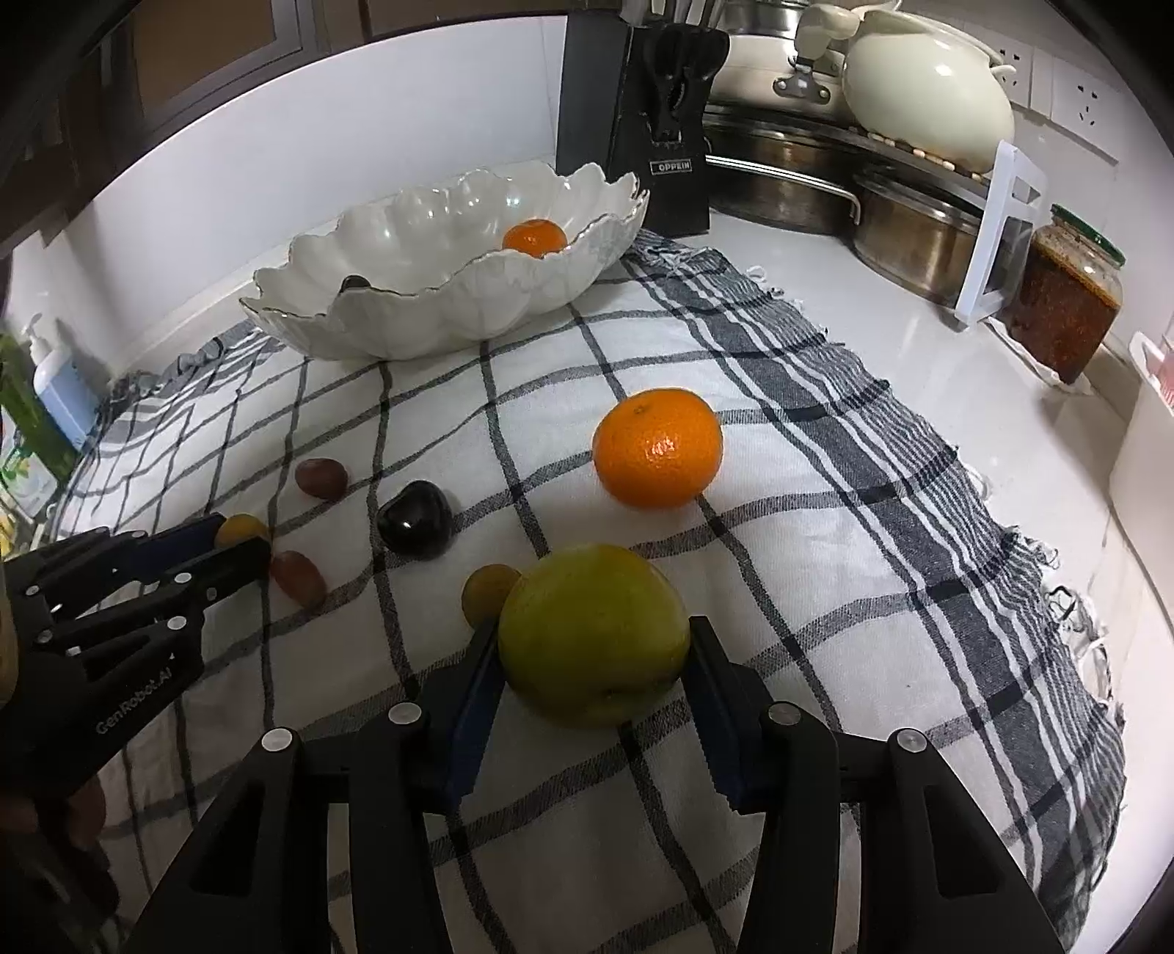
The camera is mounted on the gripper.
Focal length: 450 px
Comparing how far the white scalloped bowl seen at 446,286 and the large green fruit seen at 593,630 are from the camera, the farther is the white scalloped bowl.
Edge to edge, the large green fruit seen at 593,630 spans 4.4 cm.
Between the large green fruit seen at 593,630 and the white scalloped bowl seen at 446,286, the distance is 15.6 cm.
